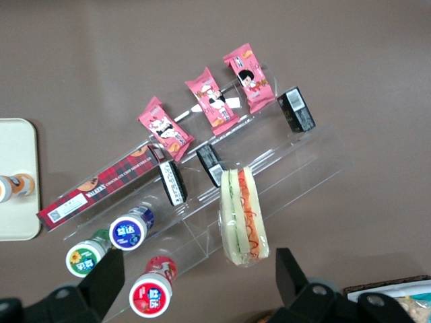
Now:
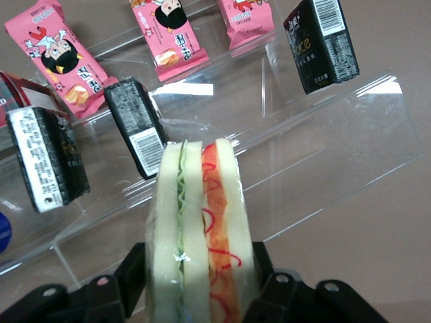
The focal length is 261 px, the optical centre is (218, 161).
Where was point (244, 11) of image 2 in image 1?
[255, 91]
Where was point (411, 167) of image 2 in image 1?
[380, 163]
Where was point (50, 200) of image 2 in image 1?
[178, 200]
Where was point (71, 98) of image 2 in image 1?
[171, 149]
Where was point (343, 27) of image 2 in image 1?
[303, 105]
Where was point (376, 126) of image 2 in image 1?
[351, 139]
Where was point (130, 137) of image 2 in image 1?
[209, 169]
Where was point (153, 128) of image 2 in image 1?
[218, 164]
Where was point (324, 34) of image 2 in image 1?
[294, 110]
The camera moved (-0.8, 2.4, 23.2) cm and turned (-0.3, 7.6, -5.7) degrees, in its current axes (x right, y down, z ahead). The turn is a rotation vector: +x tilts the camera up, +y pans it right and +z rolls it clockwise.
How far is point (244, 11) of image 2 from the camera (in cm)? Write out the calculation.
Match in image 1: (255, 91)
Lens distortion: small
Corrected for the turn = (255, 91) rotated by (0.3, -7.6, 5.7) degrees = (227, 93)
Shift in y = 93 - 11 = 82 px
Pixels from centre = 93 - 161 = -68 px
Depth = (focal length × move down - pixels from centre × move ahead) / shift = (261 × 2.4 - (-68) × 23.2) / 82 = (626.4 - (-1577.6)) / 82 = 2204 / 82 = 26.9 cm
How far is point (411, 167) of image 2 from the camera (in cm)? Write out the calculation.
Match in image 1: (380, 163)
Lens distortion: small
Corrected for the turn = (380, 163) rotated by (0.3, -7.6, 5.7) degrees = (335, 175)
Shift in x = 335 - 411 = -76 px
Pixels from centre = 335 - 218 = 117 px
Depth = (focal length × move right - pixels from centre × move ahead) / shift = (261 × (-0.8) - 117 × 23.2) / (-76) = (-208.8 - 2714.4) / (-76) = -2923.2 / (-76) = 38.5 cm
